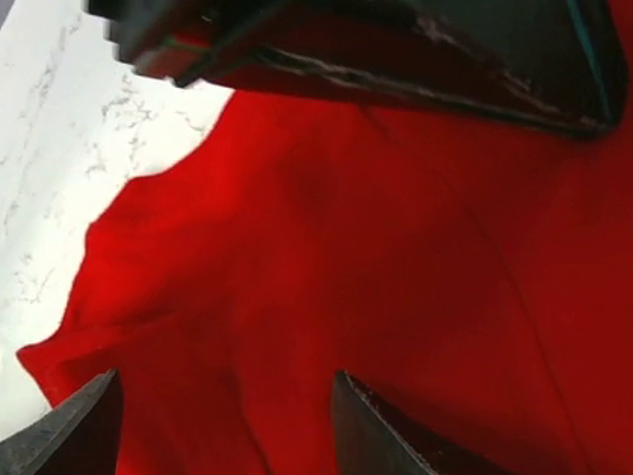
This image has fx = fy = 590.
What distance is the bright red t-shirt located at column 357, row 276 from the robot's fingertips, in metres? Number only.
0.045

